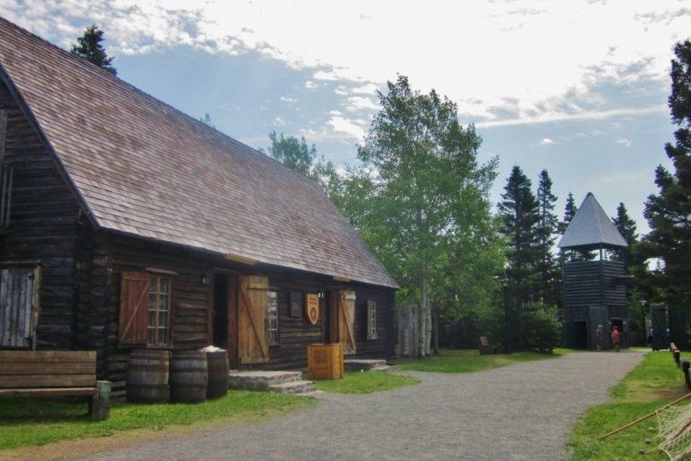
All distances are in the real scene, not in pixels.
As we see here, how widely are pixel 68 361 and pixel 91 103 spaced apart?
757cm

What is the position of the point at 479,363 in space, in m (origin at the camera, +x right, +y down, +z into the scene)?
(4.88, 4.83, 22.90)

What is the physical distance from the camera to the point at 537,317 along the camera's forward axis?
101 ft

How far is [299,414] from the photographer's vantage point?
1059 cm

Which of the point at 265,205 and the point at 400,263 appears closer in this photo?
the point at 265,205

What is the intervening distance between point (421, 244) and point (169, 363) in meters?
18.1

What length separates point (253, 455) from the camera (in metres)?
7.25

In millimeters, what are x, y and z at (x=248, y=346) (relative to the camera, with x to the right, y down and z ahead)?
(-2436, 2924, 15727)

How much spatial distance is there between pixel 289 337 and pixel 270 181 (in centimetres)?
678

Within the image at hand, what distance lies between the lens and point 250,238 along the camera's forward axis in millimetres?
16740

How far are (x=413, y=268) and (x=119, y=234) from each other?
1834cm

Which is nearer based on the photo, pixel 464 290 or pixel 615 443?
pixel 615 443

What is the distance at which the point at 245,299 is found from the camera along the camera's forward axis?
619 inches

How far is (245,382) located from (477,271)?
18.3m

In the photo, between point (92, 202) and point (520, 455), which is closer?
point (520, 455)

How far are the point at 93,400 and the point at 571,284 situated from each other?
118 feet

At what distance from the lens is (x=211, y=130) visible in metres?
21.6

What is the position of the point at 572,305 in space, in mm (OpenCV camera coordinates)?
(14496, 4786, 40237)

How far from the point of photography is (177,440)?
321 inches

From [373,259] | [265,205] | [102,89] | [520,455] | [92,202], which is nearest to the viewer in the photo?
[520,455]

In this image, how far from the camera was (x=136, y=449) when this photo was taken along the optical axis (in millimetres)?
7552

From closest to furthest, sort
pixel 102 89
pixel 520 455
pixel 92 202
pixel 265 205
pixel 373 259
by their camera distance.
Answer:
pixel 520 455 → pixel 92 202 → pixel 102 89 → pixel 265 205 → pixel 373 259

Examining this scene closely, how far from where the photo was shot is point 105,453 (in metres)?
7.34
